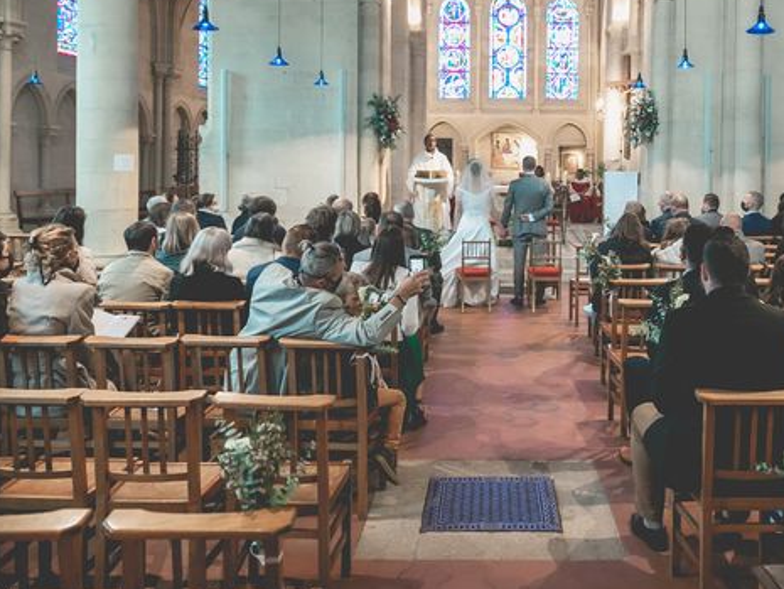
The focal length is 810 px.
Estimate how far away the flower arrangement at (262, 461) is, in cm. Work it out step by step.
Edges: (255, 415), (278, 506)
Physical size ≈ 26.2 cm
Size in the image = √((278 - 255)² + (506 - 415)²) = 94 px
Depth = focal length · physical size / size in the image = 810 · 26.2 / 94 = 225.8 cm
